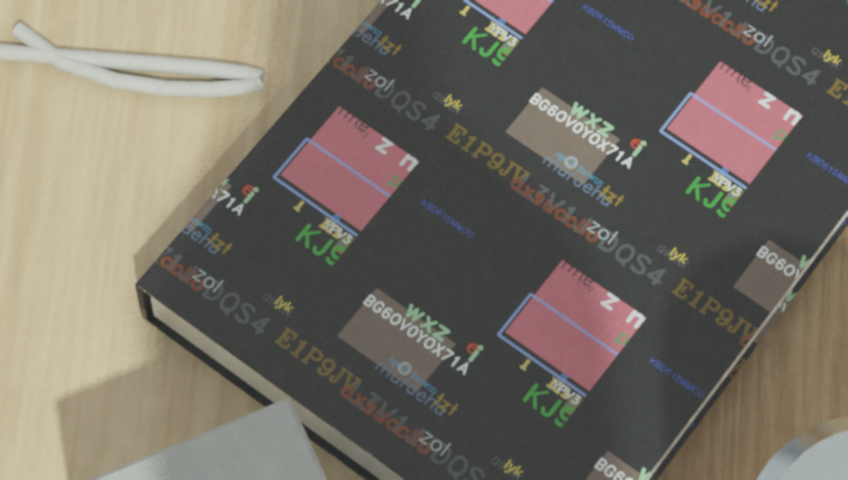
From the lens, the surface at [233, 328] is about 0.617 m away.
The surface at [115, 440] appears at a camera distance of 0.629 m.
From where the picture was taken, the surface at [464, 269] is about 0.625 m away.
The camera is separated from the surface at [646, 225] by 0.631 m.
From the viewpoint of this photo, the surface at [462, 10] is 0.653 m away.
